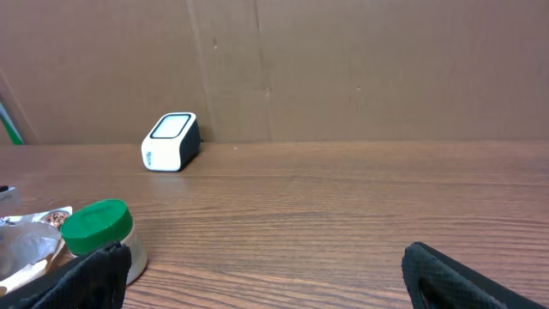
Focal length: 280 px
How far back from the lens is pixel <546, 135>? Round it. That's 52 centimetres.
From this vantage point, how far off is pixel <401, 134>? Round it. Roughly 59 centimetres from the viewpoint.
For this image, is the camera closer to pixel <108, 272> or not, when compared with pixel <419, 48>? Yes.
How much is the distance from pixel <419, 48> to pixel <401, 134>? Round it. 17 centimetres or so.
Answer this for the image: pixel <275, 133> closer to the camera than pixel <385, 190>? No.
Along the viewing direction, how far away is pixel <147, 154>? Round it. Roughly 56 centimetres from the viewpoint.
